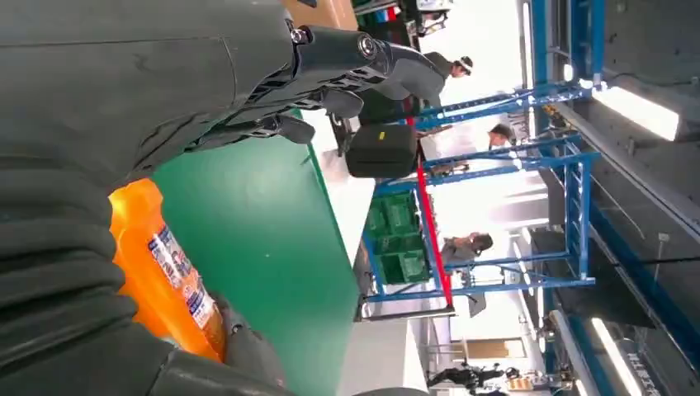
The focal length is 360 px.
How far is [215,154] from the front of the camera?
51.6cm

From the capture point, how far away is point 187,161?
1.507 ft
